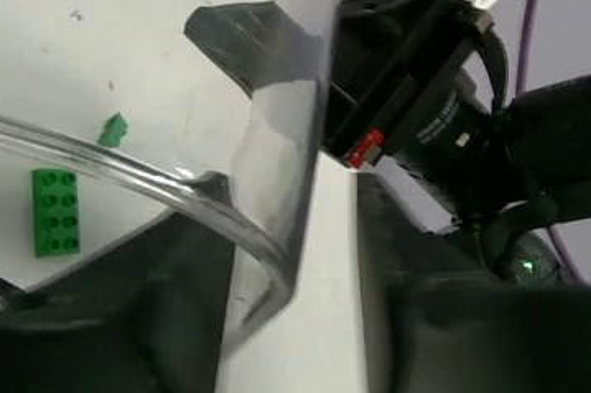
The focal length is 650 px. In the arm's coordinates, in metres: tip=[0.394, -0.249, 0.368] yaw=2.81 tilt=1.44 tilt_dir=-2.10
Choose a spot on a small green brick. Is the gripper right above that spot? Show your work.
Small green brick: at (55, 188)
Where the gripper would land: left of the picture
Error right in the picture ≈ 0.151 m
Error up in the picture ≈ 0.107 m
Picture right, in the arm's axes = (cos(yaw), sin(yaw)) = (cos(2.81), sin(2.81)) = (-0.946, 0.326)
Picture up, in the arm's axes = (-sin(yaw), cos(yaw)) = (-0.326, -0.946)
Move = error right · picture right + error up · picture up = 0.151 · (-0.946, 0.326) + 0.107 · (-0.326, -0.946) = (-0.178, -0.052) m
Goal = tip + move = (0.394, -0.249) + (-0.178, -0.052) = (0.216, -0.301) m
Length of the move = √((-0.178)² + (-0.052)²) = 0.185 m
Lined up (within 0.02 m)? 0.185 ≥ 0.02, so no
